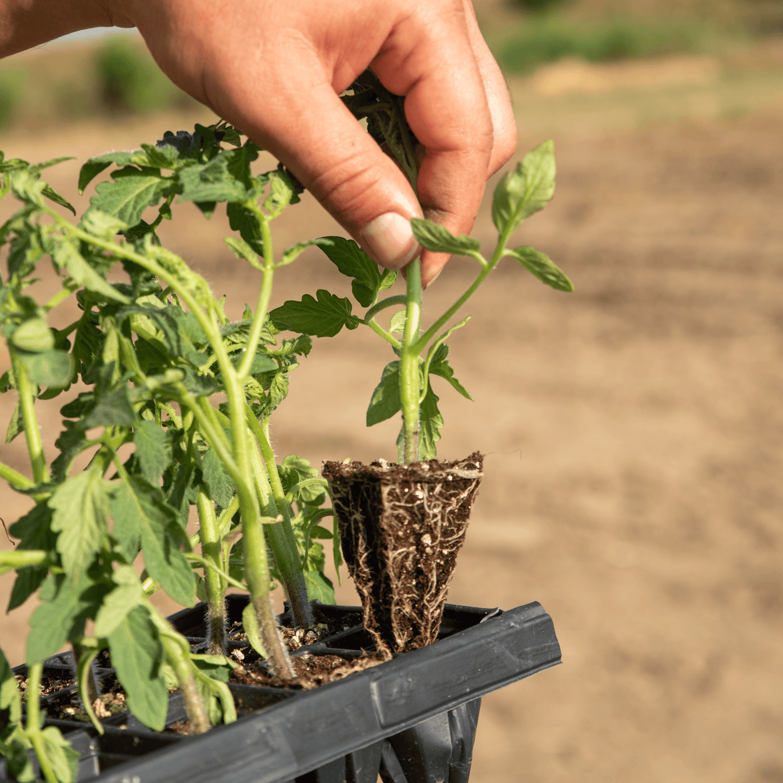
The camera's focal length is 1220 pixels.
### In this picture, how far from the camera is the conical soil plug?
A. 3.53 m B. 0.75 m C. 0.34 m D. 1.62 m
C

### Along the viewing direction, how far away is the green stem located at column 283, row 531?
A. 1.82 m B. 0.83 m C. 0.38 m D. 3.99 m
C

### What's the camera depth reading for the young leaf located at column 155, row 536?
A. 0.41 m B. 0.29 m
B

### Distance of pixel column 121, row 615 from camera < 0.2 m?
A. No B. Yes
A

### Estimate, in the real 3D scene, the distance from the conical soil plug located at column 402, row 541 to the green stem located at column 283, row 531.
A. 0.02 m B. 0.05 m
B

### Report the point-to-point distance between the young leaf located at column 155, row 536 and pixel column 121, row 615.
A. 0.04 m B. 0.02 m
B

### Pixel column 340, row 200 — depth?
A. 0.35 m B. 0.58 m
A

